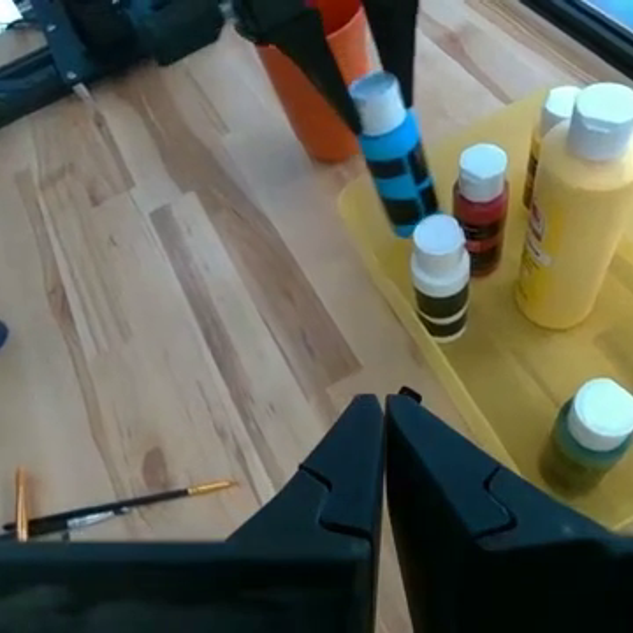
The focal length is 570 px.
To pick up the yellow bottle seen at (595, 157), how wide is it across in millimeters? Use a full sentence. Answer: For the yellow bottle seen at (595, 157), the width is 47 millimetres.
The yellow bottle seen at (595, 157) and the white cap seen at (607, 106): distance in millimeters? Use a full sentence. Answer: The real-world distance between the yellow bottle seen at (595, 157) and the white cap seen at (607, 106) is approximately 22 millimetres.
